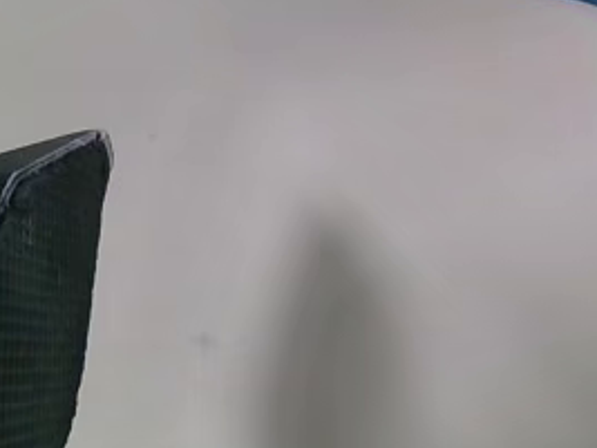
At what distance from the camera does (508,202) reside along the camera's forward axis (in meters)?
0.163

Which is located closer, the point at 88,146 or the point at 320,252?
the point at 88,146

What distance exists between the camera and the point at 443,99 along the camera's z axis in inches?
7.39

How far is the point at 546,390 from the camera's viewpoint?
0.135 metres

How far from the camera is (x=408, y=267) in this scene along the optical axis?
0.518 feet

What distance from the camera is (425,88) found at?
19.1 cm

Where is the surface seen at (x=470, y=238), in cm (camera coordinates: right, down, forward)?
(3.1, 0.2, 15.9)

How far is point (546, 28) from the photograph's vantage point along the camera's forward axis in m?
0.198

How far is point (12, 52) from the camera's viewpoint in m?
0.235

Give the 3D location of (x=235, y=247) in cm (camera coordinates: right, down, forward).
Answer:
(-1.2, 0.4, 16.9)

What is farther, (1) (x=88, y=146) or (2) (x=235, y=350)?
(2) (x=235, y=350)

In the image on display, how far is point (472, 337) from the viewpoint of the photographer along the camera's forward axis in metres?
0.145

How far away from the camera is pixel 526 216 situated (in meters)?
0.160

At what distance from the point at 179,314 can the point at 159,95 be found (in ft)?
0.222

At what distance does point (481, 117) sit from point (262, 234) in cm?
5.2

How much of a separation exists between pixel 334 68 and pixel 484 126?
0.135ft

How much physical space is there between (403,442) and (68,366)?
6.5 cm

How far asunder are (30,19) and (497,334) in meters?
0.167

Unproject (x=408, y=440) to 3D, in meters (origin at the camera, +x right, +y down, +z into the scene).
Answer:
(0.017, 0.032, 0.135)

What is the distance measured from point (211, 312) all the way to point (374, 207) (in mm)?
37
